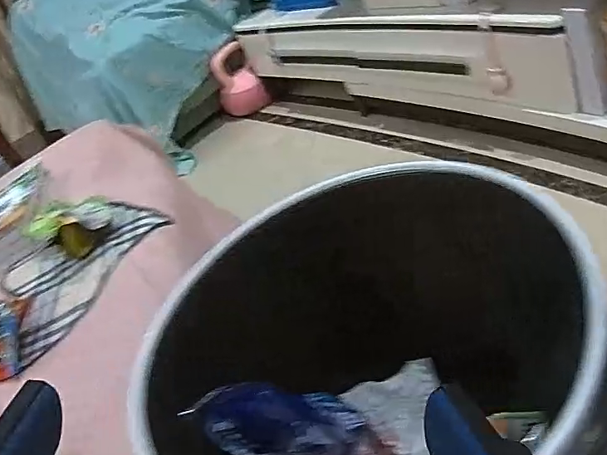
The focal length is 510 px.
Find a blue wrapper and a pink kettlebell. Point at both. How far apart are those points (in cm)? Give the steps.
Blue wrapper: at (258, 423), depth ≈ 23.6 cm
Pink kettlebell: at (244, 94), depth ≈ 172.8 cm
Offset in the image plane ≈ 61.4 cm
Depth offset = 172.8 - 23.6 = 149.2 cm
Distance = √(offset in the image plane² + depth offset²) = √(61.4² + 149.2²) = 161.3 cm
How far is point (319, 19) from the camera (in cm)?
125.9
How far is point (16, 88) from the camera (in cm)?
225.9
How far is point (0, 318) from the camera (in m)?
0.35
